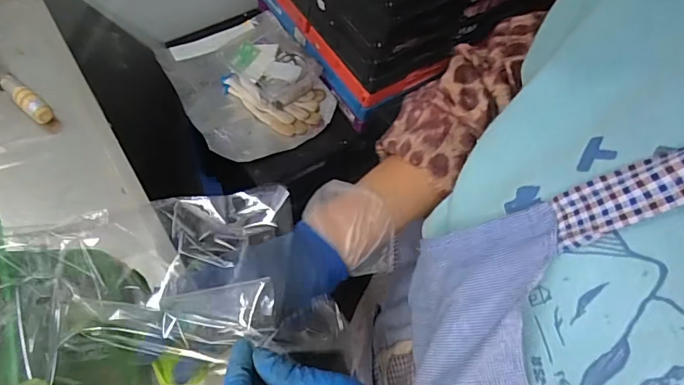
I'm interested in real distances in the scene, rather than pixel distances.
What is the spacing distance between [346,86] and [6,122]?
55.8 centimetres

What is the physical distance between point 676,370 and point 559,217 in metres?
0.073

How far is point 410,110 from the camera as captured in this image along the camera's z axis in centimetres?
40.4

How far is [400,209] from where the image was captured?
370 mm

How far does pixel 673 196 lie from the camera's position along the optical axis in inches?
7.63

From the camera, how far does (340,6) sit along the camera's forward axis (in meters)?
0.756

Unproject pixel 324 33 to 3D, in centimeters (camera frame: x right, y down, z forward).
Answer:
(-3.4, -28.5, 84.5)

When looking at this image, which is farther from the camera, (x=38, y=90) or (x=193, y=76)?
(x=193, y=76)

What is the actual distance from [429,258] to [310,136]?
1.922 feet

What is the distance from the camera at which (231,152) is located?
2.683 ft

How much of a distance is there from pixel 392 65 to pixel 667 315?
630mm

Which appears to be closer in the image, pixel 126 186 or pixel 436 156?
pixel 436 156

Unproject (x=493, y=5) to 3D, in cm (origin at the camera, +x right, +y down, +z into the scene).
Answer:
(24.7, -31.2, 82.3)

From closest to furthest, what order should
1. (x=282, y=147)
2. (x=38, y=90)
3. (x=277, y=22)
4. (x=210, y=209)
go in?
(x=210, y=209)
(x=38, y=90)
(x=282, y=147)
(x=277, y=22)

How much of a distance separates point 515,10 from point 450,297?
739mm

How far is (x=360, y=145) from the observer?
893 mm

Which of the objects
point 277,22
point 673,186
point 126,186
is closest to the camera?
point 673,186

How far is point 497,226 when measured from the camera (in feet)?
0.867

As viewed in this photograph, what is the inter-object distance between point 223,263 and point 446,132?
0.647ft

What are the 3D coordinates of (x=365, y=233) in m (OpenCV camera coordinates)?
(0.016, 0.031, 0.362)

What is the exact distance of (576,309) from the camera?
0.221m

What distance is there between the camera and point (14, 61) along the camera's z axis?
58.0cm

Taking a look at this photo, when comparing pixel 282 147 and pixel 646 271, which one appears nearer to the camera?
pixel 646 271
